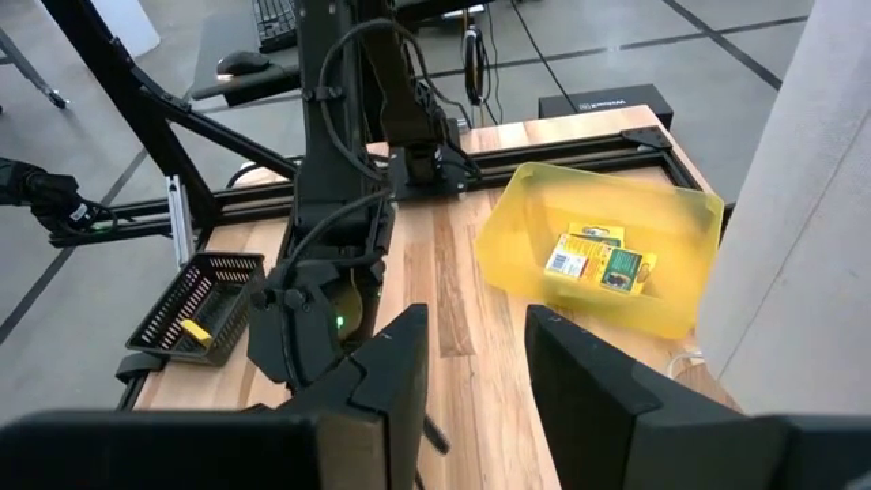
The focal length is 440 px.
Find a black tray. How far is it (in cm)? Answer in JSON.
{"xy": [200, 305], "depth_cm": 59.3}
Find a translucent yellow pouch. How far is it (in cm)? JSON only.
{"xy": [598, 266], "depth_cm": 52.1}
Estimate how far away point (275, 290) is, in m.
0.279
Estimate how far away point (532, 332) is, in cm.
9.4
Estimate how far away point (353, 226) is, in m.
0.335
